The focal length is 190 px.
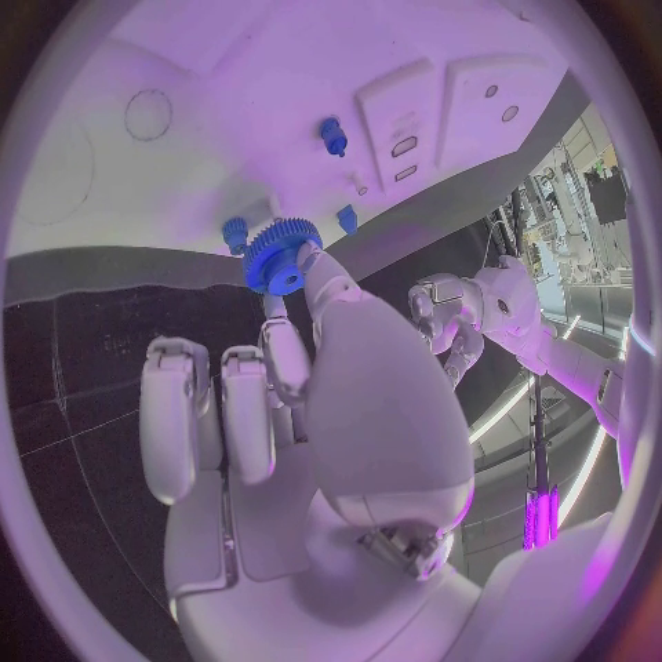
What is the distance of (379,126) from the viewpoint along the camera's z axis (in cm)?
9.4

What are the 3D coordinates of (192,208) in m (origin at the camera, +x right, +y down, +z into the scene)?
(-0.094, -0.070, 0.101)

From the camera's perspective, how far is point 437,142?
4.70 inches

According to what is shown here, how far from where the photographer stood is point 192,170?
77 millimetres

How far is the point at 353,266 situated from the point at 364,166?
12.34 inches

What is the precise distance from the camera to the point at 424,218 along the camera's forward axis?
0.994ft

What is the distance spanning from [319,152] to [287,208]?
0.189 ft

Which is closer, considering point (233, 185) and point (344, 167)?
point (233, 185)

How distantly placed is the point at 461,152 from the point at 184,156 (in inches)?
9.48

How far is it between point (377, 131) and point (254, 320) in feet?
2.250

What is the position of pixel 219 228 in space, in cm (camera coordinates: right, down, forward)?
(-9.1, -7.1, 13.6)

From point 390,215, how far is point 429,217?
12.1 centimetres

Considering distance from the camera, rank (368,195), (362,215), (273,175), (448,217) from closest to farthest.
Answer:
(273,175) → (368,195) → (362,215) → (448,217)

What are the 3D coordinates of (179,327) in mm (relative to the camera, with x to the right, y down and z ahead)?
(-476, -9, 502)

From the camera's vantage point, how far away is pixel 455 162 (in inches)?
5.76

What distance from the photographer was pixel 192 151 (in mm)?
67

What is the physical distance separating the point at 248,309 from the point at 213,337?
162 millimetres

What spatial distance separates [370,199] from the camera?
195 millimetres

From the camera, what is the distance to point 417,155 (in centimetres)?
12.8

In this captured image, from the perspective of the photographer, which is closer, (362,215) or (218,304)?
(362,215)

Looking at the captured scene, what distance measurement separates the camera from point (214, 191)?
0.329 feet

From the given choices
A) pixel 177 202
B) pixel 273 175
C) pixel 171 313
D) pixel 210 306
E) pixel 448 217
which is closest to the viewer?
pixel 177 202

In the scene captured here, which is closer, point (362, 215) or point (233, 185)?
point (233, 185)
